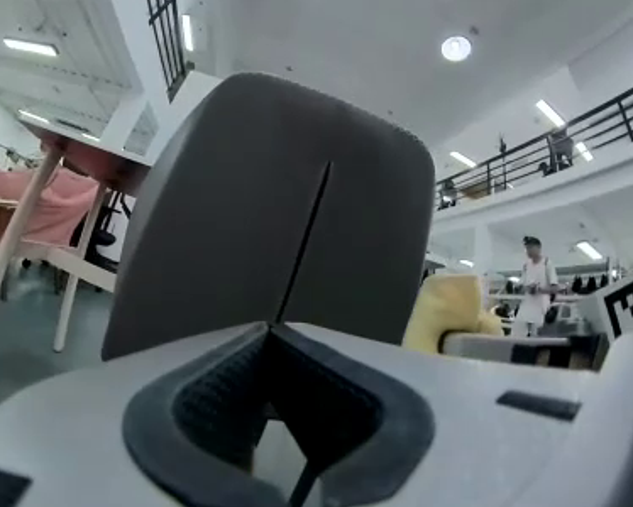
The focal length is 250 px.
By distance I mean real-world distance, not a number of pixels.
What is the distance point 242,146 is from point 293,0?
19.402ft

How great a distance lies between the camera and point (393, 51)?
448.3 centimetres

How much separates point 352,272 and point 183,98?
460.9 cm

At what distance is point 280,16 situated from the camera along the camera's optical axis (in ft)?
13.057

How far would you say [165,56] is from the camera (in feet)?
8.863

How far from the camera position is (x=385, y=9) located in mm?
3518

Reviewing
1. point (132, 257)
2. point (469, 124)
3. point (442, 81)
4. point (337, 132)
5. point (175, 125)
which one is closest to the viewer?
point (132, 257)

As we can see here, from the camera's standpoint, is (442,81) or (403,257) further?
(442,81)

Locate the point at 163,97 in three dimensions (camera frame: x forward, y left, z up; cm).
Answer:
(286.7, 222.1, 227.4)

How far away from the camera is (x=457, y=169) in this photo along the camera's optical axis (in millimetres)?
7874

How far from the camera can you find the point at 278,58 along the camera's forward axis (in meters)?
5.230

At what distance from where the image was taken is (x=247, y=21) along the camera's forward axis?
13.605 ft

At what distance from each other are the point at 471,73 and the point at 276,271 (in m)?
6.595

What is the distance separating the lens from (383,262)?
31.4 cm

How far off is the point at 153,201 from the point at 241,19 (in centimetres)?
662.9

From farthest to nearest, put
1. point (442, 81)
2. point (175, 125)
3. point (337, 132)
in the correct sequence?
point (442, 81), point (175, 125), point (337, 132)

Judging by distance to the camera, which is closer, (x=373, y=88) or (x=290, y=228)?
(x=290, y=228)

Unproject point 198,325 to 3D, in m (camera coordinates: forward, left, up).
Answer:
(0.255, 0.122, -0.081)

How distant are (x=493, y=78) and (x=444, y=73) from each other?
3.572 feet

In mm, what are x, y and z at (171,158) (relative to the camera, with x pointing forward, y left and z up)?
(240, 159, 103)

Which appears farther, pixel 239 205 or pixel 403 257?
pixel 403 257

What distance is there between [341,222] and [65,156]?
0.833 metres

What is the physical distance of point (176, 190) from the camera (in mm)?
232
